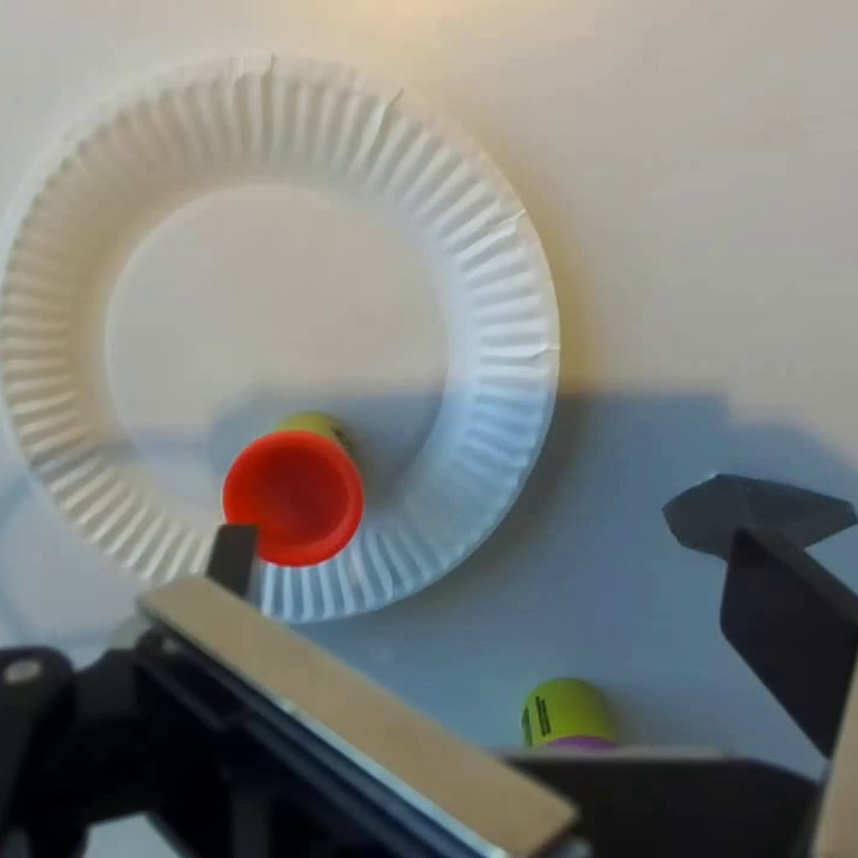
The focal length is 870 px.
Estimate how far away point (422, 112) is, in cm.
30.6
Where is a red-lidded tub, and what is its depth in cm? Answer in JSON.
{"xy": [293, 498], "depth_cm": 31.7}
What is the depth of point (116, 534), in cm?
37.5
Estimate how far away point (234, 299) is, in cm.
34.6
